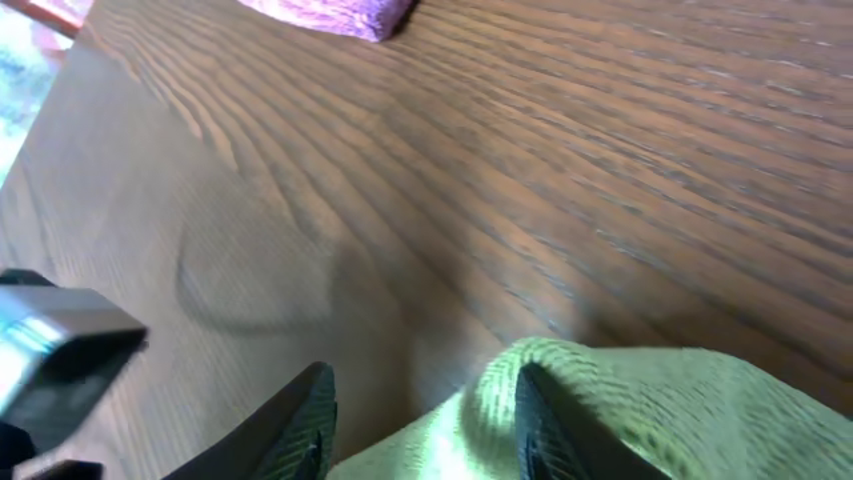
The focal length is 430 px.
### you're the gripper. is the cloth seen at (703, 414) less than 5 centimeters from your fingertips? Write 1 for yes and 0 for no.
0

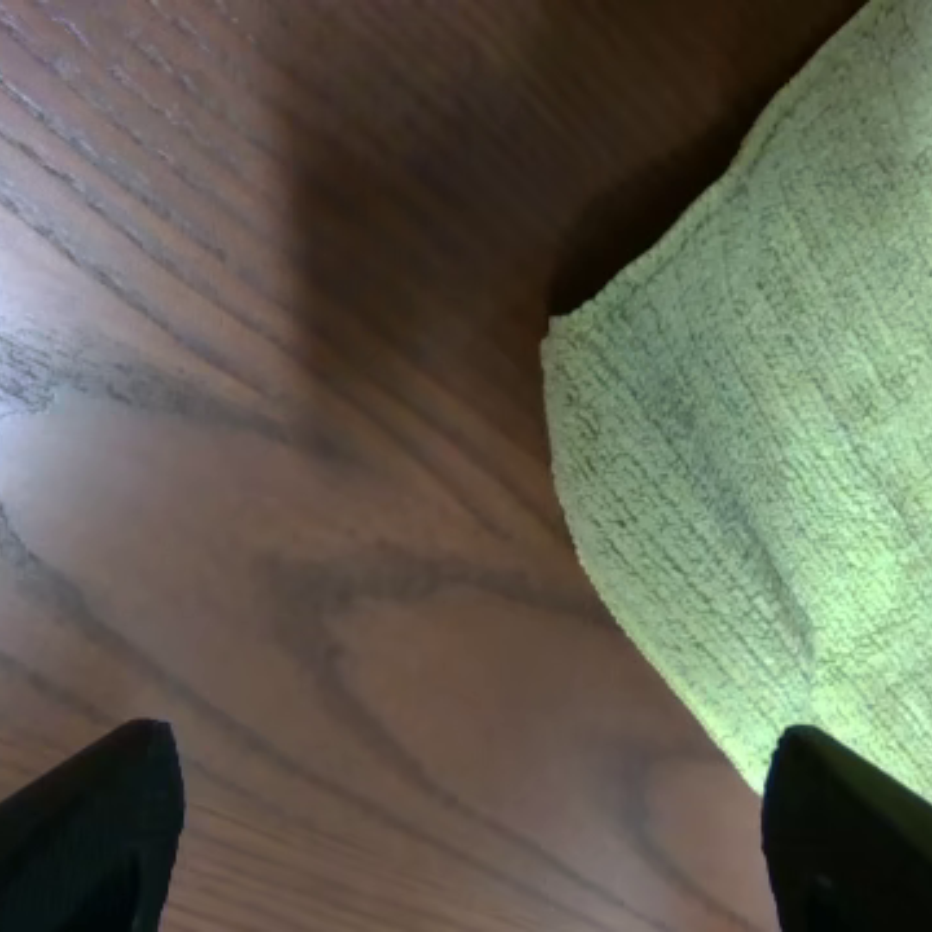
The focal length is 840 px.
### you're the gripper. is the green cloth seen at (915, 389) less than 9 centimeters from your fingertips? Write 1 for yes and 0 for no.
0

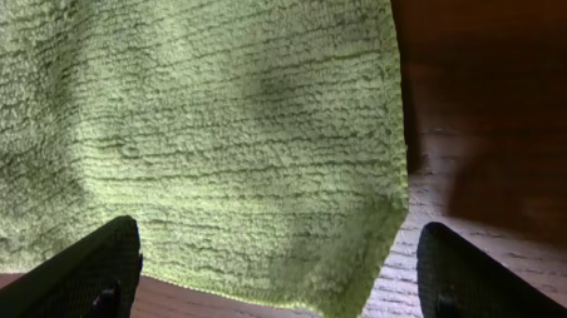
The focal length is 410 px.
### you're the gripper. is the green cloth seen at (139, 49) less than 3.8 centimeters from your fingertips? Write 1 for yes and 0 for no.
0

